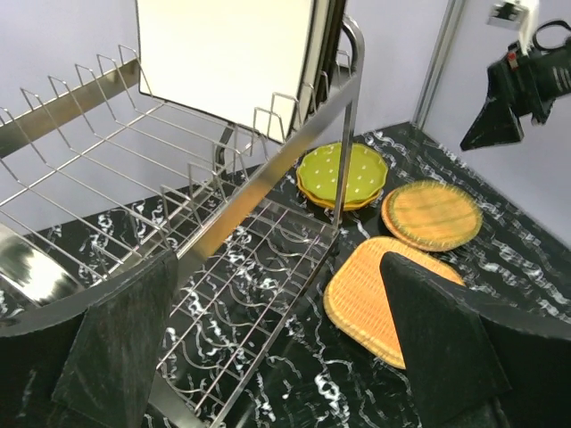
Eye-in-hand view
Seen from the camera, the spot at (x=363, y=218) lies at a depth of 73.8 cm.
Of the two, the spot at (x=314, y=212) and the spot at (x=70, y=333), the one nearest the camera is the spot at (x=70, y=333).
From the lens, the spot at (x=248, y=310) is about 59.8 cm away.
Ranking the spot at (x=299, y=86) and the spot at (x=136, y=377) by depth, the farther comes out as the spot at (x=299, y=86).
